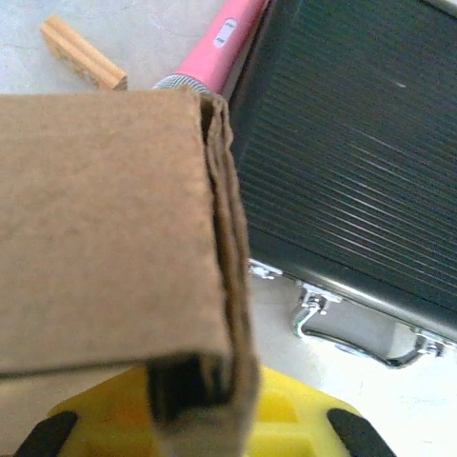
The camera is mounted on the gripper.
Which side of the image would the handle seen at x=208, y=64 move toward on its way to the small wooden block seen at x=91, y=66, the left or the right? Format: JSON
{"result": "left"}
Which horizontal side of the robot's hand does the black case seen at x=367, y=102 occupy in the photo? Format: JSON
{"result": "right"}
